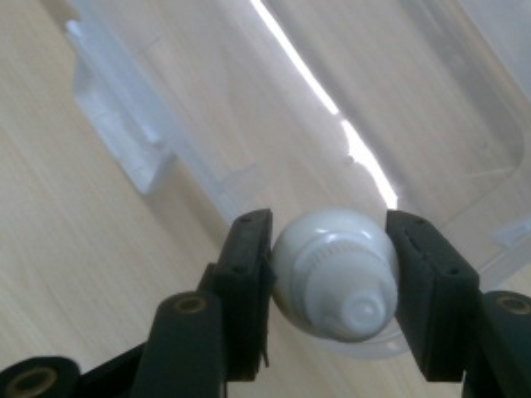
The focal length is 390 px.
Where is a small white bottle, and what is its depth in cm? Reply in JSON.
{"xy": [332, 254], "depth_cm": 7.9}
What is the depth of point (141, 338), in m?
0.257
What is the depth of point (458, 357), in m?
0.076
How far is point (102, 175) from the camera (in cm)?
25.7
